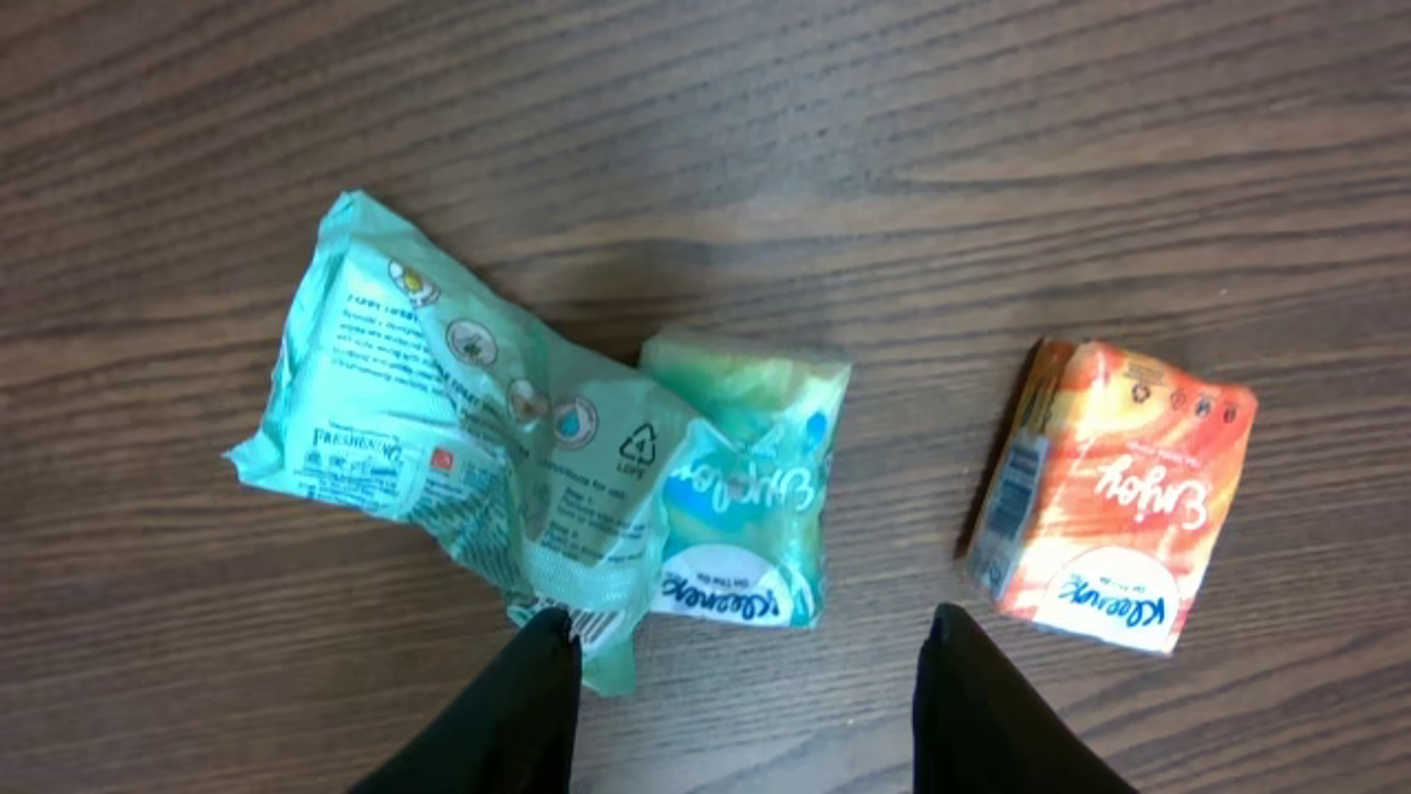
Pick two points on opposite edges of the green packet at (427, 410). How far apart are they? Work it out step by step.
Real size ≈ 10.2 cm
Endpoints: (285, 327), (663, 549)
Size in pixels = √((663 − 285)² + (549 − 327)²) = 438 px
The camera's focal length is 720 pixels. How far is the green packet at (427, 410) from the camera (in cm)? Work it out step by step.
Depth = focal length × real size / size in pixels = 720 × 10.2 / 438 = 16.8 cm
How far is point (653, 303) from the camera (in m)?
0.198
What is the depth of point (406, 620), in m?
0.212
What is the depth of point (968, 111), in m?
0.191
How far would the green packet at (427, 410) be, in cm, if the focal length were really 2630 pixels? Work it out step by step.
Depth = focal length × real size / size in pixels = 2630 × 10.2 / 438 = 61.2 cm
